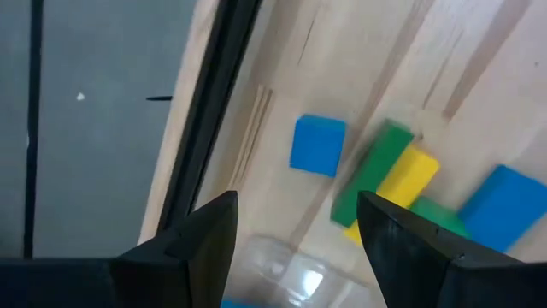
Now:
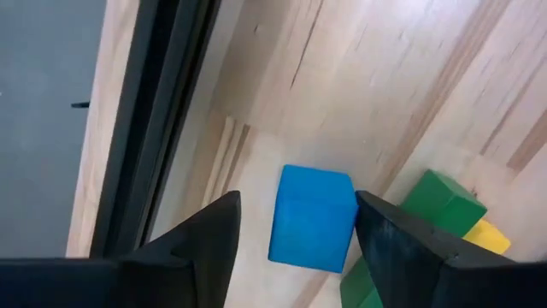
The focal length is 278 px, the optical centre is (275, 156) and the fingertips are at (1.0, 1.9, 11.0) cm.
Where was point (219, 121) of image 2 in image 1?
[254, 88]
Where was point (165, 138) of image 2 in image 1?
[216, 112]
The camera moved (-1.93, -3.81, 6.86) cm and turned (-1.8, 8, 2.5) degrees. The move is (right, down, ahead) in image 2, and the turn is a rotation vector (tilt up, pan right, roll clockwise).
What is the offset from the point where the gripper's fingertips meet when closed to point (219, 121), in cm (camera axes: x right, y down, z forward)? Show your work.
Match in image 1: (254, 88)
Lens distortion: small
With the camera's turn undone = (254, 88) rotated by (1.8, -8, -2.5) degrees = (211, 79)
Parallax in y = 79 − 121 = -42 px
Pixels from centre = 79 − 156 = -77 px
Depth = (focal length × move down − pixels from centre × move ahead) / parallax = (278 × (-3.81) − (-77) × 6.86) / (-42) = (-1059.18 − (-528.22)) / (-42) = -530.96 / (-42) = 12.6 cm
Right of the camera = (x − centre x) × depth / focal length = (219 − 275) × 12.6 / 278 = -2.5 cm
Down from the camera = (y − centre y) × depth / focal length = (121 − 156) × 12.6 / 278 = -1.6 cm
From the fingertips = (right, down, depth) − fingertips = (-2.5, -1.6, 12.6) − (1.0, 1.9, 11.0) = (-3.5, -3.5, 1.6) cm
Between the fingers? no
